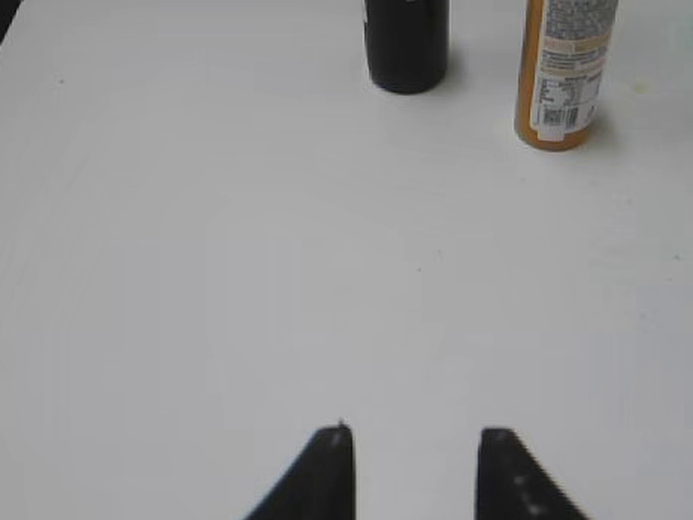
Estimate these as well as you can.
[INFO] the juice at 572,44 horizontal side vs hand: right
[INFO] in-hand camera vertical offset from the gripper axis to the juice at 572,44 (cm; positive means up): 5.0
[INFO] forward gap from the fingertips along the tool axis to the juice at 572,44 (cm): 34.0
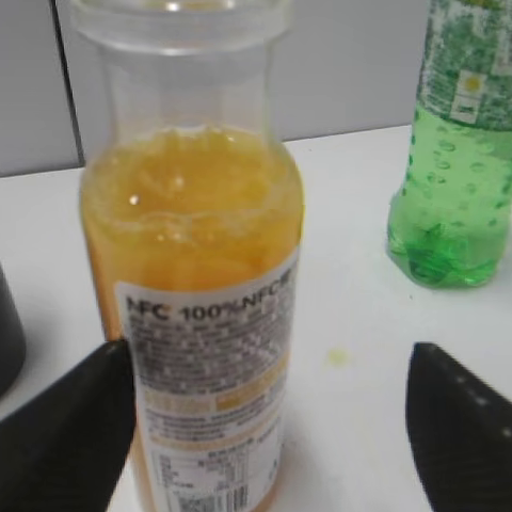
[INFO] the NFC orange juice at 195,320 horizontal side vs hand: left
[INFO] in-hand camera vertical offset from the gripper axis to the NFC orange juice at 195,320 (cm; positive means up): 1.7
